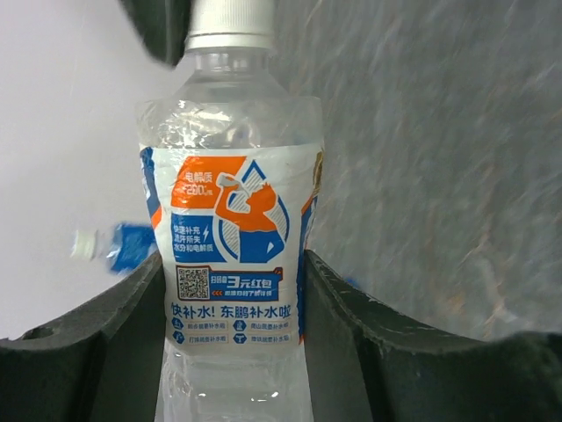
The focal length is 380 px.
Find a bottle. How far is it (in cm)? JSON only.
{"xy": [231, 136], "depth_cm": 11.2}
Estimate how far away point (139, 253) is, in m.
0.421
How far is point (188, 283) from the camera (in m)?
0.121
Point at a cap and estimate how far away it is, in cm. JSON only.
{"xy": [231, 22], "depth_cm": 11.6}
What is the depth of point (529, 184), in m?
0.213
